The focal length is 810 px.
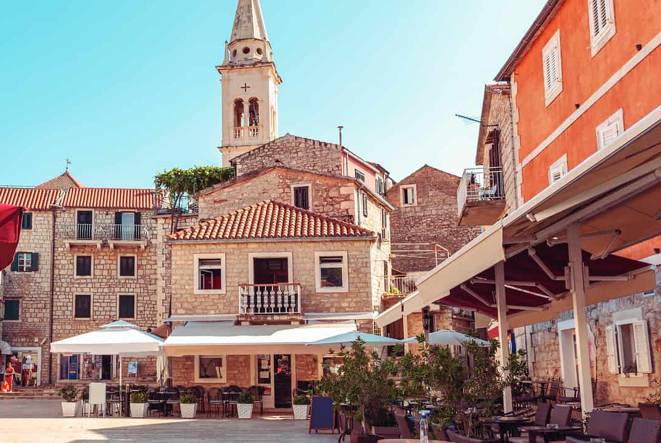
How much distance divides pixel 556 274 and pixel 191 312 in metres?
15.8

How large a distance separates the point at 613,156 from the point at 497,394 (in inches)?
135

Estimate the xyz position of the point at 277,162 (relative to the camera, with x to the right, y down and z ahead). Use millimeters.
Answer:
(-2268, -2499, 34067)

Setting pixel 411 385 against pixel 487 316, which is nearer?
pixel 411 385

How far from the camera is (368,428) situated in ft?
35.2

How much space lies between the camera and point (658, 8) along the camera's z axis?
1150cm

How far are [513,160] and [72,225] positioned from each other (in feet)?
80.6

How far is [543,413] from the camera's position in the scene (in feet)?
32.6

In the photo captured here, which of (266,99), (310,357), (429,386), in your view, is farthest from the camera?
(266,99)

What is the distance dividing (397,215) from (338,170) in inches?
299

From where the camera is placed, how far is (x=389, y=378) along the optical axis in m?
11.6

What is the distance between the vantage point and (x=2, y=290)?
117ft

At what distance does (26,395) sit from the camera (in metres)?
33.5

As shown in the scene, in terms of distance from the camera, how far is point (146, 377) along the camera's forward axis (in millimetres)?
35726

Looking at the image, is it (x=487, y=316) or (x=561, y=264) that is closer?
(x=561, y=264)

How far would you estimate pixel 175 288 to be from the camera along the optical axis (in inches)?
941

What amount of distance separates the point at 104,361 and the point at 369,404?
27489mm

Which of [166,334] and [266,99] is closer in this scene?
[166,334]

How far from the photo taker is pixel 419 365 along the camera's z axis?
8357mm

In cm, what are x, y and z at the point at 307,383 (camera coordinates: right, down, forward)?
(-71, 468, 2348)

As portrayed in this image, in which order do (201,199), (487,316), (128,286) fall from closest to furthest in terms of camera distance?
(487,316) < (201,199) < (128,286)

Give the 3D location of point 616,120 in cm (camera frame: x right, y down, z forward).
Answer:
(426, -153, 1275)

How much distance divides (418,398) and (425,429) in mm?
3340
